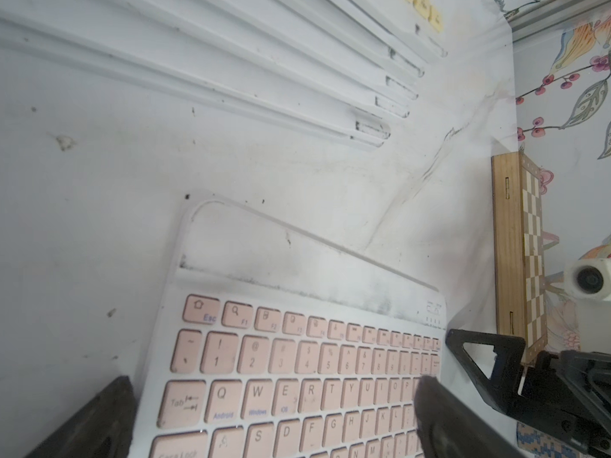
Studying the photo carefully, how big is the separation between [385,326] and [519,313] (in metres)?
0.276

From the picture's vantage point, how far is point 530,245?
39.8 cm

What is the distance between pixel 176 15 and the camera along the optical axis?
0.086 meters

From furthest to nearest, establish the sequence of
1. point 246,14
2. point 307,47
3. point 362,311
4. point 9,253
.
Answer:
point 362,311, point 307,47, point 246,14, point 9,253

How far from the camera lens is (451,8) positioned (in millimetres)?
327

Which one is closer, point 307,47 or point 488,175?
point 307,47

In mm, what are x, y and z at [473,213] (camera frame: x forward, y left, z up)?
(346, -186, 17)

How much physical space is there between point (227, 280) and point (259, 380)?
1.73 inches

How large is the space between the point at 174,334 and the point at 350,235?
4.45 inches

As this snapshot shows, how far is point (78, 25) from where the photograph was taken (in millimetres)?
76

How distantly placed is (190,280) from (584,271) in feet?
1.024

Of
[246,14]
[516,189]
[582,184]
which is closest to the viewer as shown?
[246,14]

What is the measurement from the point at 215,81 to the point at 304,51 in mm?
39

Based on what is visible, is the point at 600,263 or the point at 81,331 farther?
the point at 600,263

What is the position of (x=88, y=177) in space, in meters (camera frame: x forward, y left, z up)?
(0.084, 0.069, 0.015)

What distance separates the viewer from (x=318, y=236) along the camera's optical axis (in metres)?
0.159

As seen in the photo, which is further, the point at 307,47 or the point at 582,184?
the point at 582,184

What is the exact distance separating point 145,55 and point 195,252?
6.5cm

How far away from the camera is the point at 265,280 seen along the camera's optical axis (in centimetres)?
13.2

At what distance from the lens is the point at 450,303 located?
0.949ft

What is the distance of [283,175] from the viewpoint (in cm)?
14.2

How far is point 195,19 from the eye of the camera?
90 millimetres

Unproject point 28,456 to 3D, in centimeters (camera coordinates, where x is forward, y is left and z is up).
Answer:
(5.7, 6.1, -4.7)
